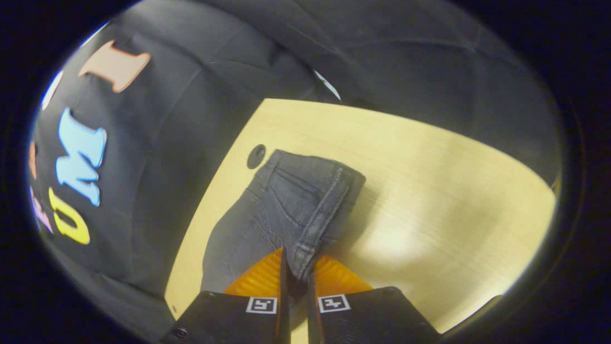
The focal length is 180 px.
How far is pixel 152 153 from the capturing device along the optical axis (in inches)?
15.53

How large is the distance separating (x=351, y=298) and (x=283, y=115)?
1.180 feet

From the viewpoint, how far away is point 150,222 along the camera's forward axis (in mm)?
441

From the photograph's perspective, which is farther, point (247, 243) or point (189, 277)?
point (189, 277)

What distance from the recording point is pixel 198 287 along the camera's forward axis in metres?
0.282

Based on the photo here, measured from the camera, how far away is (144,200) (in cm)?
41.2

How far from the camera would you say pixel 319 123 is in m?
0.270

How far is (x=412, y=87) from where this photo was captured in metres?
0.332

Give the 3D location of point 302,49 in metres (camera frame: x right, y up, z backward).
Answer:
(-0.001, 0.408, -0.402)

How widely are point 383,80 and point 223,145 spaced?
54.0cm

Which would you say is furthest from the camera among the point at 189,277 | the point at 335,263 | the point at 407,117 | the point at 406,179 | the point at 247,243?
the point at 407,117

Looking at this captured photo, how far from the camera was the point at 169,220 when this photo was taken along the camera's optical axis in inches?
19.39

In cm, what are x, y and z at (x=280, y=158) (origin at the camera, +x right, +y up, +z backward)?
(-3.3, 2.1, -23.5)

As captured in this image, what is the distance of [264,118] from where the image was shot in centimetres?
40.4

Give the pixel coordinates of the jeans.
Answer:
(283, 209)

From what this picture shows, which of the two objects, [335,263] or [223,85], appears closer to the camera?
[335,263]

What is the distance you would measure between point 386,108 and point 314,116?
0.336 m

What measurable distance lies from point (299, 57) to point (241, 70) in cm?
20.5
